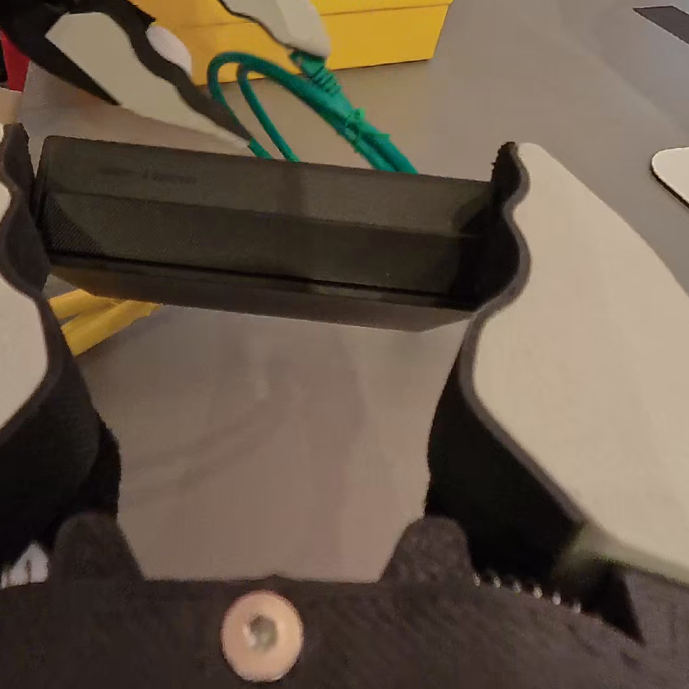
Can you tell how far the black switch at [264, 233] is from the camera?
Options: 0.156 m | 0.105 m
0.105 m
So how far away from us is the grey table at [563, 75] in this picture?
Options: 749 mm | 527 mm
527 mm
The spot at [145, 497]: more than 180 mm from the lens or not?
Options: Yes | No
Yes
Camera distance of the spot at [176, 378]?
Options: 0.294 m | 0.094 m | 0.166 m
0.294 m
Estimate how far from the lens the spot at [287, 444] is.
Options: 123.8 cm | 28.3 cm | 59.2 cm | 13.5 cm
28.3 cm
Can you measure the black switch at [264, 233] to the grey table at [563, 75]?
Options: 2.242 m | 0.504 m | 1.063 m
0.504 m
